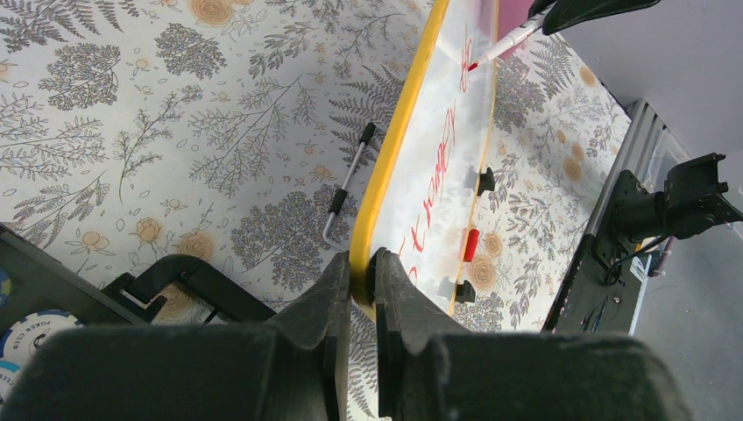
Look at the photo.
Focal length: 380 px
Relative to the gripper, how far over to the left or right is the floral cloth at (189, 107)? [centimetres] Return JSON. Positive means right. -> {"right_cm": -16.9}
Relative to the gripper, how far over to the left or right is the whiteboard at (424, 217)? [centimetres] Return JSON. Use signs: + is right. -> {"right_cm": 3.0}
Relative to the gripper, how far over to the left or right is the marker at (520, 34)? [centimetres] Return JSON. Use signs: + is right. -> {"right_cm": 10.5}
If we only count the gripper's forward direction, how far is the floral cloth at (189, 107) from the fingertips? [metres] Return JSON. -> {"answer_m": 0.218}
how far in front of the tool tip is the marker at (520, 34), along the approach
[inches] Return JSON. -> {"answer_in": 7.3}
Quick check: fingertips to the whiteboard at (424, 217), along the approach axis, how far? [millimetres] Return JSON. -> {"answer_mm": 51}
